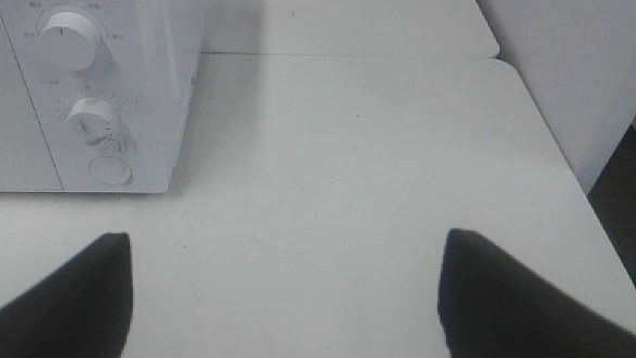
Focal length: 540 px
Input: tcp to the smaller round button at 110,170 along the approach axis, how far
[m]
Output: 0.330 m
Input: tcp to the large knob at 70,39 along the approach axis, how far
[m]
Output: 0.262 m
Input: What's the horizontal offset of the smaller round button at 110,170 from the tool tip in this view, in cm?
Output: Left 14.5 cm
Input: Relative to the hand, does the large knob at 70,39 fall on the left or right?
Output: Left
